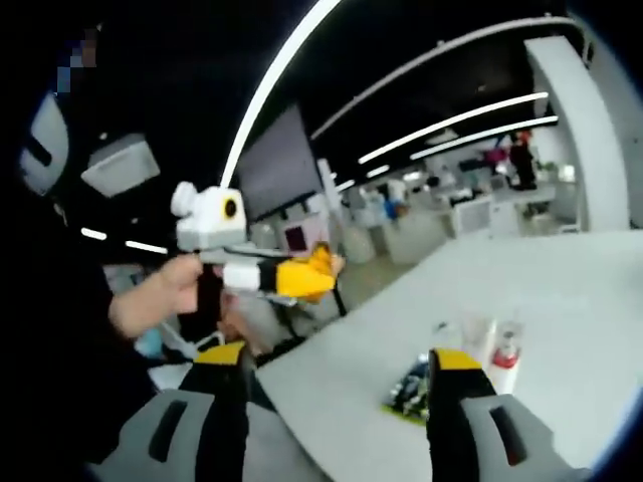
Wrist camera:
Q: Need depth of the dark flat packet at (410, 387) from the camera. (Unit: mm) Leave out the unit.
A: 330
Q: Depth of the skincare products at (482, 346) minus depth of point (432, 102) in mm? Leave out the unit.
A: -2815
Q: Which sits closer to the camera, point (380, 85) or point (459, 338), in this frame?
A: point (459, 338)
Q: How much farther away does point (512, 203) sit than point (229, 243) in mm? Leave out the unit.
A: 1421
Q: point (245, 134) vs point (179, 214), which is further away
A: point (245, 134)
